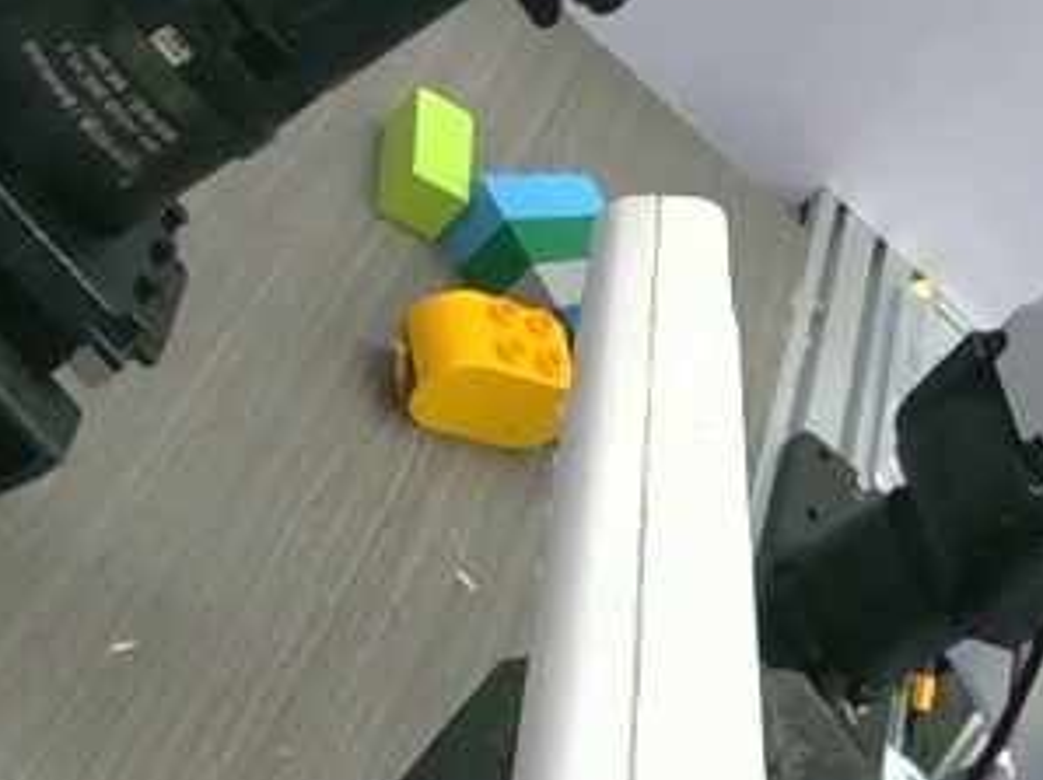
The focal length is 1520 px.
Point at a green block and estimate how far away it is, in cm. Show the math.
Position in the image: (421, 148)
Edges: (421, 236), (430, 92)
Apparent span = √((430 - 421)² + (236 - 92)²) = 144 px
Physical span ≈ 5.7 cm
Distance = focal length · physical span / apparent span = 1520 · 5.7 / 144 = 60.2 cm
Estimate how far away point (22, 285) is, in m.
0.292
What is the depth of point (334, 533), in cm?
46.6
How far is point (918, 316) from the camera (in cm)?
81.7
